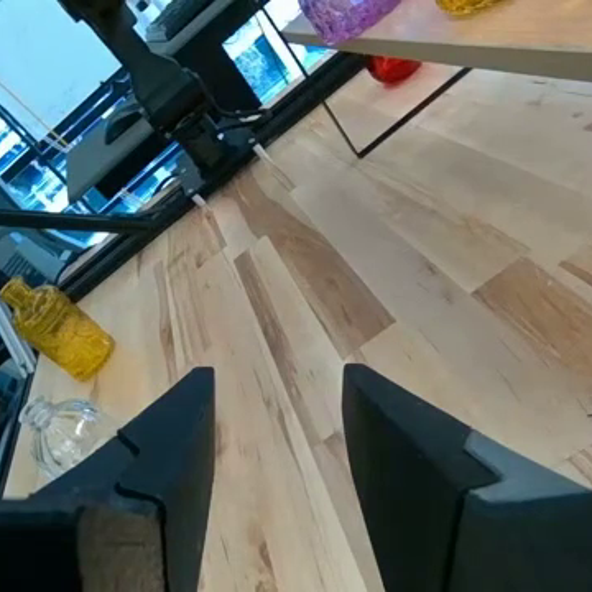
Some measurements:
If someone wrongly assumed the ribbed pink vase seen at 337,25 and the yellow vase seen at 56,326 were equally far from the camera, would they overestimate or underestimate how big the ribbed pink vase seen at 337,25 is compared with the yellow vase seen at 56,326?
overestimate
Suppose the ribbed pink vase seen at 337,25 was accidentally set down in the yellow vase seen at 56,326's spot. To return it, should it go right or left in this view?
right
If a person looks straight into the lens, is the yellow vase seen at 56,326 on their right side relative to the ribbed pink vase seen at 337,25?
yes
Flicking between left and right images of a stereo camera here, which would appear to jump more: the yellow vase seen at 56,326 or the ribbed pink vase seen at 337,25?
the ribbed pink vase
